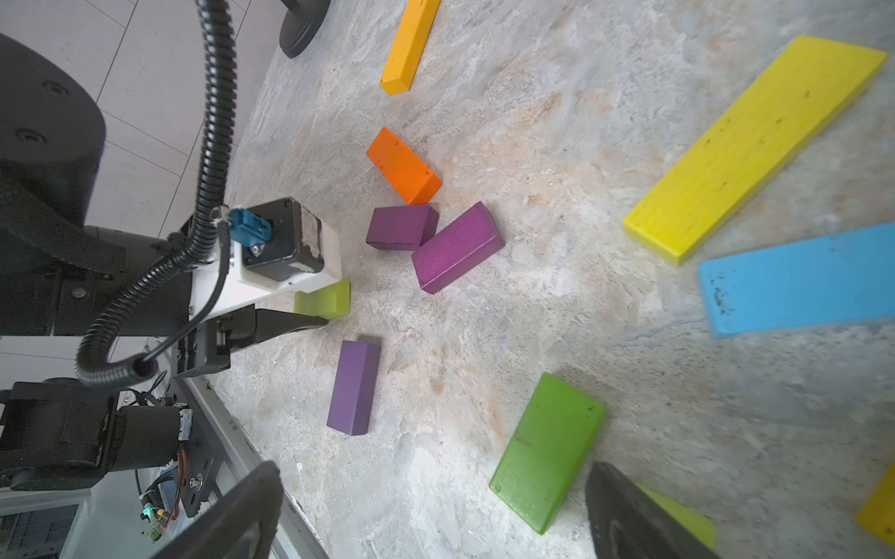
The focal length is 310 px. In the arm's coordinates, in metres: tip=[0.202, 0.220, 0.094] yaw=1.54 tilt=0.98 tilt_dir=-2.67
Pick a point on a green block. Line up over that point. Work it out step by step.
Green block: at (561, 422)
Spot straight below the gripper: (524, 455)
Offset right in the picture: about 0.019 m
Offset up in the picture: about 0.015 m
Picture right, in the arm's axes = (cos(yaw), sin(yaw)) = (cos(1.54), sin(1.54)) = (0.031, 1.000)
Picture up, in the arm's axes = (-sin(yaw), cos(yaw)) = (-1.000, 0.031)
Move = offset right * picture right + offset up * picture up = 0.019 * (0.031, 1.000) + 0.015 * (-1.000, 0.031) = (-0.014, 0.019) m
Target = tip + move = (0.202, 0.220) + (-0.014, 0.019) = (0.188, 0.239) m
Distance to move = sqrt((-0.014)^2 + 0.019^2) = 0.024 m
Lined up to begin with (within 0.02 m)? 0.024 >= 0.02, so no
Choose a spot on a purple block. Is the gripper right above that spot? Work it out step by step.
Purple block: at (467, 241)
Spot straight below the gripper: (524, 455)
Offset right in the picture: about -0.026 m
Offset up in the picture: about 0.114 m
Picture right, in the arm's axes = (cos(yaw), sin(yaw)) = (cos(1.54), sin(1.54)) = (0.031, 1.000)
Picture up, in the arm's axes = (-sin(yaw), cos(yaw)) = (-1.000, 0.031)
Move = offset right * picture right + offset up * picture up = -0.026 * (0.031, 1.000) + 0.114 * (-1.000, 0.031) = (-0.115, -0.022) m
Target = tip + move = (0.202, 0.220) + (-0.115, -0.022) = (0.087, 0.198) m
Distance to move = sqrt((-0.115)^2 + (-0.022)^2) = 0.117 m
Lined up (within 0.02 m)? 0.117 >= 0.02, so no
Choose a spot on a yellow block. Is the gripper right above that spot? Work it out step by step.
Yellow block: at (766, 125)
Spot straight below the gripper: (524, 455)
Offset right in the picture: about 0.113 m
Offset up in the picture: about 0.121 m
Picture right, in the arm's axes = (cos(yaw), sin(yaw)) = (cos(1.54), sin(1.54)) = (0.031, 1.000)
Picture up, in the arm's axes = (-sin(yaw), cos(yaw)) = (-1.000, 0.031)
Move = offset right * picture right + offset up * picture up = 0.113 * (0.031, 1.000) + 0.121 * (-1.000, 0.031) = (-0.117, 0.117) m
Target = tip + move = (0.202, 0.220) + (-0.117, 0.117) = (0.085, 0.337) m
Distance to move = sqrt((-0.117)^2 + 0.117^2) = 0.165 m
Lined up (within 0.02 m)? 0.165 >= 0.02, so no
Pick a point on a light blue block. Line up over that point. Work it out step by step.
Light blue block: at (800, 282)
Spot straight below the gripper: (524, 455)
Offset right in the picture: about 0.106 m
Offset up in the picture: about 0.059 m
Picture right, in the arm's axes = (cos(yaw), sin(yaw)) = (cos(1.54), sin(1.54)) = (0.031, 1.000)
Picture up, in the arm's axes = (-sin(yaw), cos(yaw)) = (-1.000, 0.031)
Move = offset right * picture right + offset up * picture up = 0.106 * (0.031, 1.000) + 0.059 * (-1.000, 0.031) = (-0.056, 0.108) m
Target = tip + move = (0.202, 0.220) + (-0.056, 0.108) = (0.146, 0.328) m
Distance to move = sqrt((-0.056)^2 + 0.108^2) = 0.122 m
Lined up to begin with (within 0.02 m)? 0.122 >= 0.02, so no
